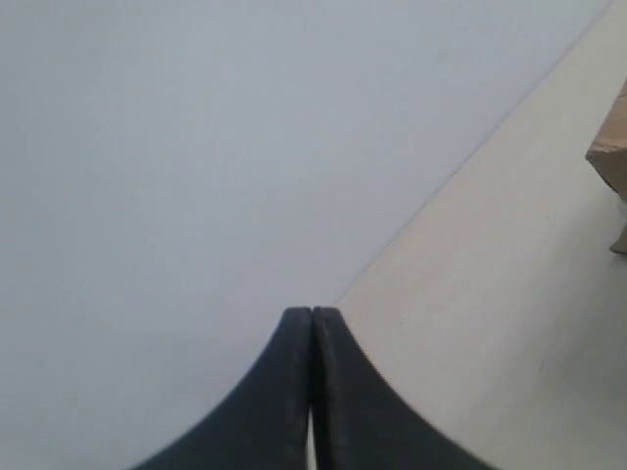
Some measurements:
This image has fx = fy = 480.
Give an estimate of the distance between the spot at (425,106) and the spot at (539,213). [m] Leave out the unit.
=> 0.229
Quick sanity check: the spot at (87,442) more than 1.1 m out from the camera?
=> No
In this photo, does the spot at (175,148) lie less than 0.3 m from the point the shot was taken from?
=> No
